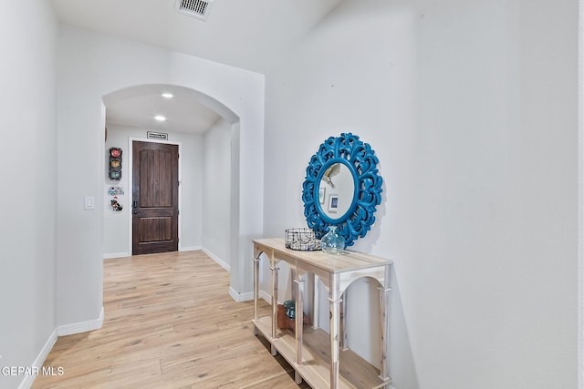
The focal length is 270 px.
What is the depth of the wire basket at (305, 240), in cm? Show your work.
Edge pixels: (284, 240), (320, 240)
True span ≈ 27.8 cm
Span in the image = 320 - 284 = 36 px
Depth = focal length × true span / span in the image = 270 × 27.8 / 36 = 208.5 cm
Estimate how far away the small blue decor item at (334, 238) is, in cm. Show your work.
Edge pixels: (332, 225), (332, 253)
True span ≈ 19.4 cm
Span in the image = 253 - 225 = 28 px
Depth = focal length × true span / span in the image = 270 × 19.4 / 28 = 187.1 cm
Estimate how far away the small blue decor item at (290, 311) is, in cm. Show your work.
Edge pixels: (289, 299), (290, 319)
True span ≈ 16.4 cm
Span in the image = √((290 - 289)² + (319 - 299)²) = 20 px
Depth = focal length × true span / span in the image = 270 × 16.4 / 20 = 221.4 cm
